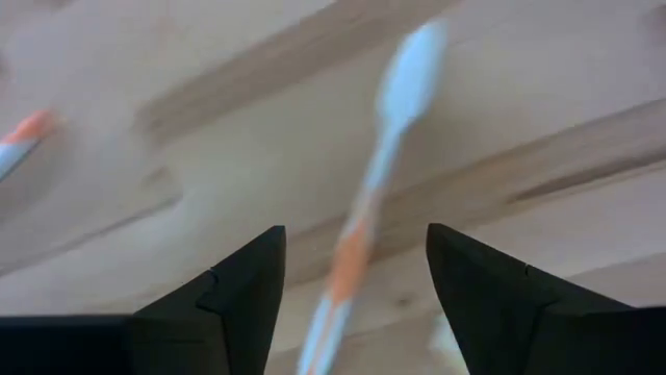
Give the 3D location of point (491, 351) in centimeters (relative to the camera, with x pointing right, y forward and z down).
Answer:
(3.7, 7.8, 3.9)

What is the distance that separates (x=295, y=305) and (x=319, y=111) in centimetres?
9.0

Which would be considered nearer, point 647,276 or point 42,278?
point 647,276

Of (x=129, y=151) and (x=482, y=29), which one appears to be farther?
(x=129, y=151)

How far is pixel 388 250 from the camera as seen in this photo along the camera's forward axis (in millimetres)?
143

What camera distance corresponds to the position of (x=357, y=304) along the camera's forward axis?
0.152 m

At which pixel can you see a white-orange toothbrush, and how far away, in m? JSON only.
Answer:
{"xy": [359, 225], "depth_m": 0.141}

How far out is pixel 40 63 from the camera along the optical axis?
0.140 m

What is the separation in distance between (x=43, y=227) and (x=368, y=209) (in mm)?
160

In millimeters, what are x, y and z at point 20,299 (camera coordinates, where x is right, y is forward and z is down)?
(-168, 181, 63)

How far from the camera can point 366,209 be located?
13.9 centimetres

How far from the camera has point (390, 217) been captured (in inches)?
5.44

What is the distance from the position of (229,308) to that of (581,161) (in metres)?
0.128

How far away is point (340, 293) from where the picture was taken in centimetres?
14.9

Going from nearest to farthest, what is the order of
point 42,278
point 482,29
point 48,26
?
point 482,29 → point 48,26 → point 42,278

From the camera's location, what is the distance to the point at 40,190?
159mm

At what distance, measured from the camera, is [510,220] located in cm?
13.2

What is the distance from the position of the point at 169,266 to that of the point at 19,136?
0.287 feet
